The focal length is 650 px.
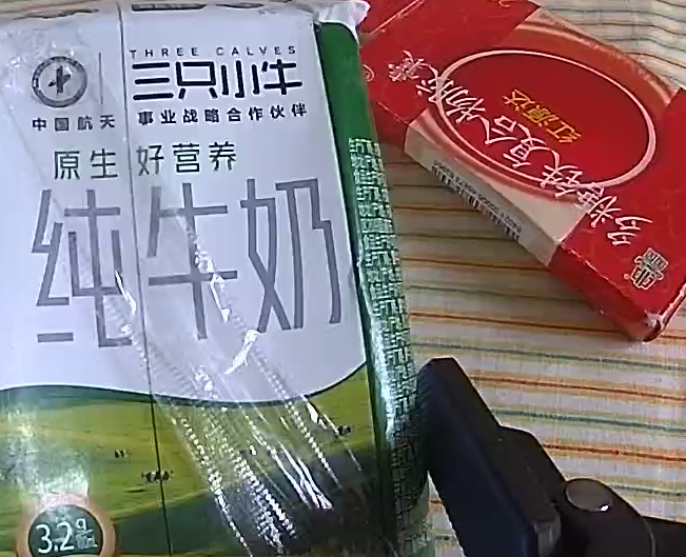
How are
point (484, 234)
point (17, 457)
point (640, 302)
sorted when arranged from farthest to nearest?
point (484, 234) > point (640, 302) > point (17, 457)

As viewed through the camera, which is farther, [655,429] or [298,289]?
[655,429]

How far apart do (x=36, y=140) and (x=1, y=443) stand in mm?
47

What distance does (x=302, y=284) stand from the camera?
4.04 inches

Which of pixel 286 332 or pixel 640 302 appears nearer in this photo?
pixel 286 332

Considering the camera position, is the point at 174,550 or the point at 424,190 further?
the point at 424,190

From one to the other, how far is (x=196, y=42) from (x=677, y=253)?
0.142 m

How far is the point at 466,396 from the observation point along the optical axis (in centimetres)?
10.4

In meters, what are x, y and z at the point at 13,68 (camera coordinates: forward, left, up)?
(0.091, 0.053, 0.033)

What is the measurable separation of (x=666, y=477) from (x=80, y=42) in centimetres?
17.6

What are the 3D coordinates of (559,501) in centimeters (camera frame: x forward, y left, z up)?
(8.2, -3.0, -3.1)

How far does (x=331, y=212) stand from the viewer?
0.347 ft

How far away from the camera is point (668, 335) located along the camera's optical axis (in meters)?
0.179

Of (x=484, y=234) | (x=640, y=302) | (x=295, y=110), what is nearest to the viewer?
(x=295, y=110)

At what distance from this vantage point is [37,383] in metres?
0.085

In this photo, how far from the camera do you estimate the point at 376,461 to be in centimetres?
10.3

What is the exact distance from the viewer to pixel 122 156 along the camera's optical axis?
96mm

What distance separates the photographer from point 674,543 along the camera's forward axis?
78 mm

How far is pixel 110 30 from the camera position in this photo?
0.098 meters

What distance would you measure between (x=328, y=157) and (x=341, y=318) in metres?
0.027

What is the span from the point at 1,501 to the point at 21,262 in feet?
0.120

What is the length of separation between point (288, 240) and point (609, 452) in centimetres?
11.7

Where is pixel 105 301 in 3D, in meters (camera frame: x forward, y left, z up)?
(0.092, 0.035, -0.004)
